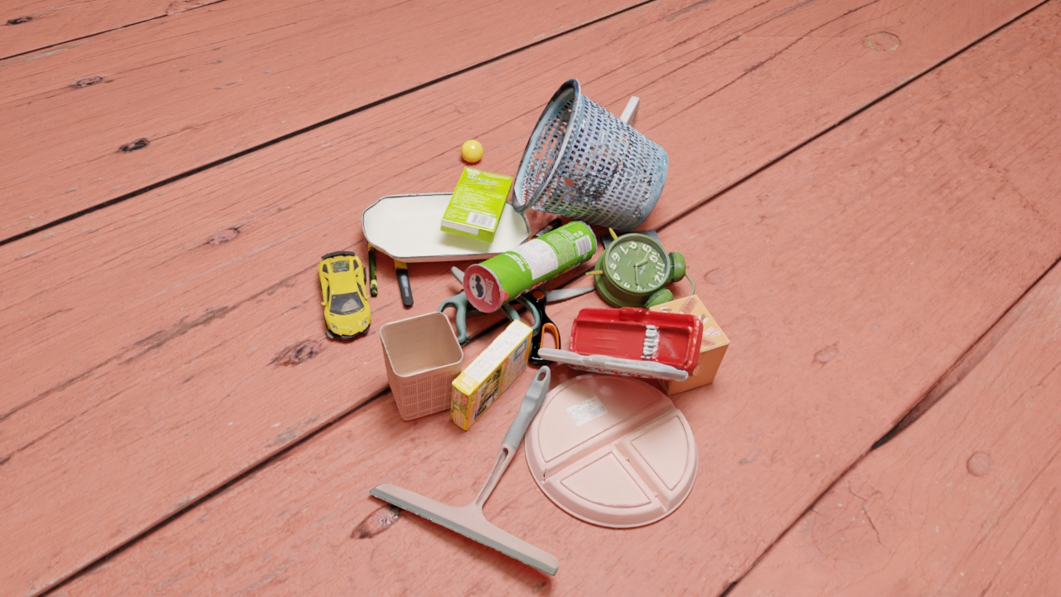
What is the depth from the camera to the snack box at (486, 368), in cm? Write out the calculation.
Edge pixels: (532, 329), (451, 415)
True span across the line of sight: about 15.7 cm
Apparent span = sqrt((532 - 451)^2 + (415 - 329)^2) = 118 px
Focal length: about 760 px
Distance from the camera = focal length * true span / apparent span = 760 * 15.7 / 118 = 101.1 cm
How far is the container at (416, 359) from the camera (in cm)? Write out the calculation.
Edge pixels: (413, 316), (437, 412)
True span across the line of sight: about 12.9 cm
Apparent span = sqrt((437 - 413)^2 + (412 - 316)^2) = 99 px
Distance from the camera = focal length * true span / apparent span = 760 * 12.9 / 99 = 99.0 cm
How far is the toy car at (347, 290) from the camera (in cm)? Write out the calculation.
Edge pixels: (338, 251), (350, 339)
True span across the line of sight: about 13.1 cm
Apparent span = sqrt((350 - 338)^2 + (339 - 251)^2) = 89 px
Distance from the camera = focal length * true span / apparent span = 760 * 13.1 / 89 = 111.9 cm
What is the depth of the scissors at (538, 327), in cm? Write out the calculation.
Edge pixels: (453, 296), (587, 292)
True span across the line of sight: about 20.2 cm
Apparent span = sqrt((587 - 453)^2 + (296 - 292)^2) = 134 px
Distance from the camera = focal length * true span / apparent span = 760 * 20.2 / 134 = 114.6 cm
